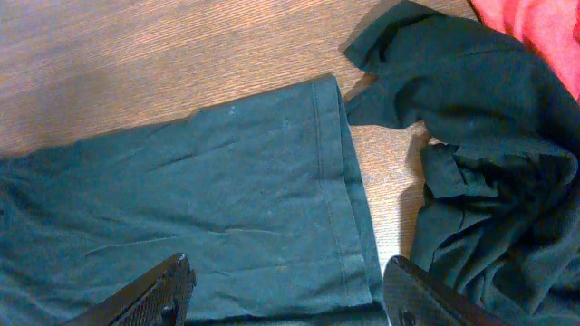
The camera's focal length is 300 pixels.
what's the side-to-side gap from the fingers to the dark cloth at (464, 81)
15.3 cm right
Measured only along the gripper's pointing direction, how far away from the fingertips is the dark cloth at (464, 81)?
~19.0 cm
